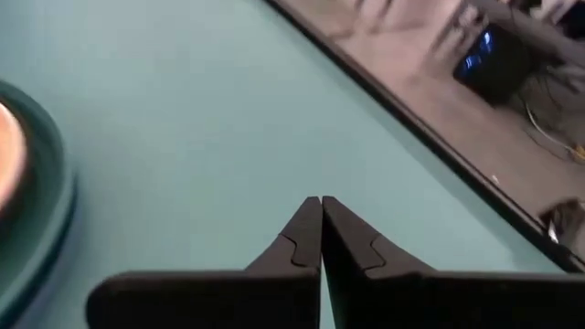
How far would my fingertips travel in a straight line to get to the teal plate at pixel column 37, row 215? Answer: Approx. 15.9 cm.
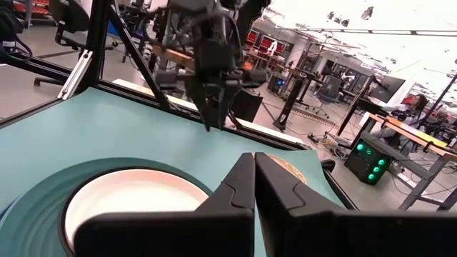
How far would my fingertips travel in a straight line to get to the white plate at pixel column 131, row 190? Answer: Approx. 27.0 cm.
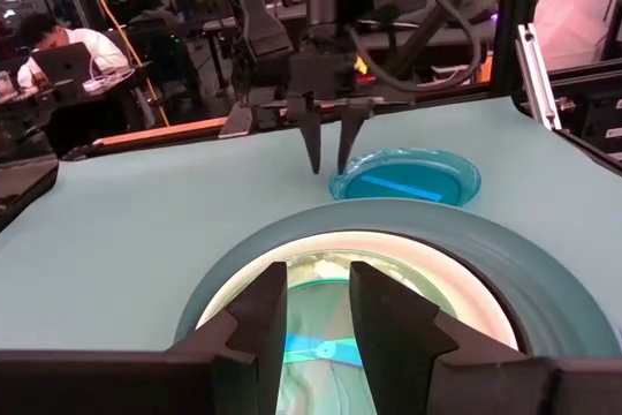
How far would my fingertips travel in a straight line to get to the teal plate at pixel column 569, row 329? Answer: Approx. 19.8 cm.
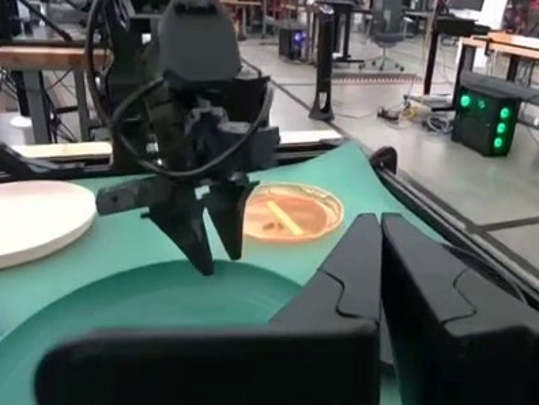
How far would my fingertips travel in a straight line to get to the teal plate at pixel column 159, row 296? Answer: Approx. 34.3 cm.
